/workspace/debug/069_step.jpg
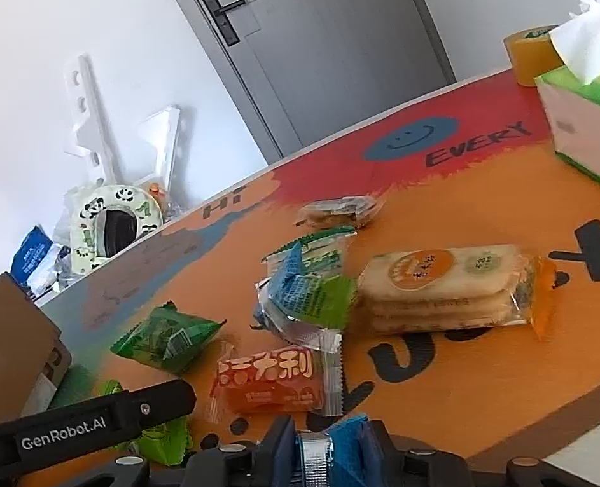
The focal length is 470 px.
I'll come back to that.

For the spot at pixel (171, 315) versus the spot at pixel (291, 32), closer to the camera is the spot at pixel (171, 315).
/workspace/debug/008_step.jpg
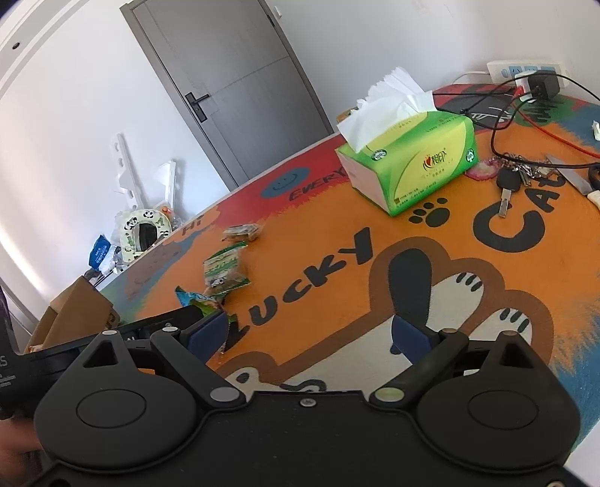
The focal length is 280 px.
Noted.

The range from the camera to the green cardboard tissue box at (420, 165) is 24 cm.
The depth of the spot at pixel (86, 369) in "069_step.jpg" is 35 cm.
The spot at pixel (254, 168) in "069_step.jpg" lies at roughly 195 cm from the camera.
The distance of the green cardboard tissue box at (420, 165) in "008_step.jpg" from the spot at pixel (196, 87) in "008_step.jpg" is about 180 cm.
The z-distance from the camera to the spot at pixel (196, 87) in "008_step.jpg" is 151 cm.
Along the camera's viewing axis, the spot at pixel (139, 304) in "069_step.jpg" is 40 cm out.
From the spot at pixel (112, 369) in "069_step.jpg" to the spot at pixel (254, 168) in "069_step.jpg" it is 167 cm.
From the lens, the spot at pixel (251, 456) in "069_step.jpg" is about 10 cm away.
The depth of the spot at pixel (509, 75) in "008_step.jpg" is 36 cm.
